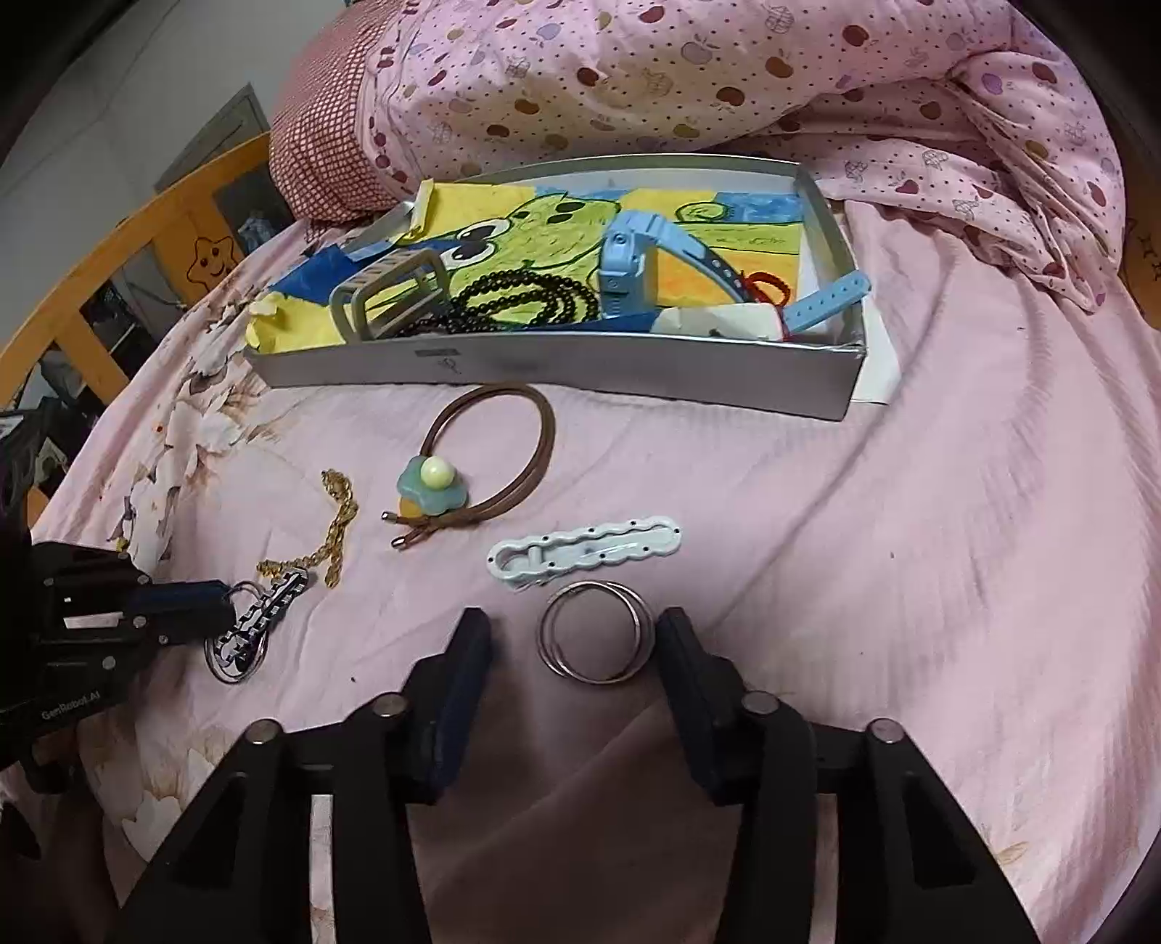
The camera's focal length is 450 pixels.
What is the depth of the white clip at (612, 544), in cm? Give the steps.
Physical span ≈ 5.9 cm
Edge pixels: (488, 569), (680, 532)
Span in pixels = √((680 − 488)² + (569 − 532)²) = 196 px
Depth = focal length × physical span / span in pixels = 450 × 5.9 / 196 = 13.5 cm
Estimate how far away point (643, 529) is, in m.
0.131
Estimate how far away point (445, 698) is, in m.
0.082
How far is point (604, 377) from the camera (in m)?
0.159
